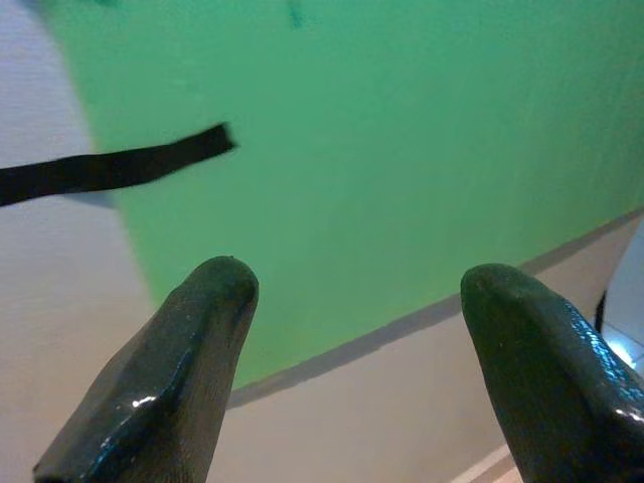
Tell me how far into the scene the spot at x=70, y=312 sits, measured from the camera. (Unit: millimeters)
Approx. 192 millimeters.
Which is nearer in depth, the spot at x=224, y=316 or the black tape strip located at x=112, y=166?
The spot at x=224, y=316.
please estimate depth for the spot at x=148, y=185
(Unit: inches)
Approx. 7 inches.
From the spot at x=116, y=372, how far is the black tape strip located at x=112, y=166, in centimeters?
Approx. 13 centimeters.
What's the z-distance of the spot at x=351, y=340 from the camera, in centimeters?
Approx. 31 centimeters.
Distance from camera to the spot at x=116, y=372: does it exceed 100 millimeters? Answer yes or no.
No.
